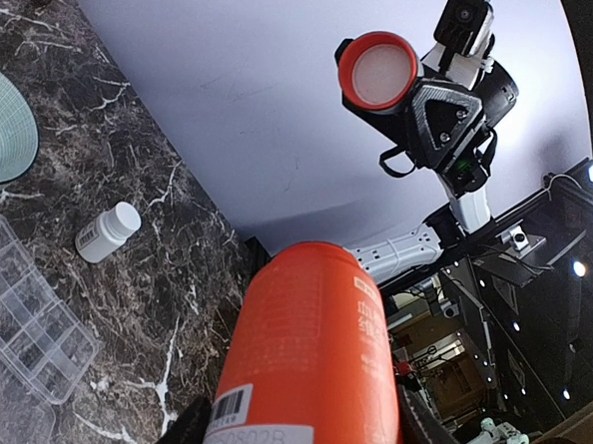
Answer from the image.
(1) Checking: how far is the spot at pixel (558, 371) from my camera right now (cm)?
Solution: The distance from the camera to the spot at pixel (558, 371) is 346.4 centimeters.
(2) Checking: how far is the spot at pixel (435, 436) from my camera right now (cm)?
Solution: The distance from the camera to the spot at pixel (435, 436) is 6.4 centimeters.
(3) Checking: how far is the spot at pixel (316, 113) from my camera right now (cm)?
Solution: The distance from the camera to the spot at pixel (316, 113) is 65.6 centimeters.
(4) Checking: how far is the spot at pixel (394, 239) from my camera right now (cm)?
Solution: The distance from the camera to the spot at pixel (394, 239) is 56.9 centimeters.
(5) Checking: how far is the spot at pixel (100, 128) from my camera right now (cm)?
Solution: The distance from the camera to the spot at pixel (100, 128) is 38.5 centimeters.
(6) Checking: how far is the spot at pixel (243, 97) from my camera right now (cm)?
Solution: The distance from the camera to the spot at pixel (243, 97) is 63.3 centimeters.
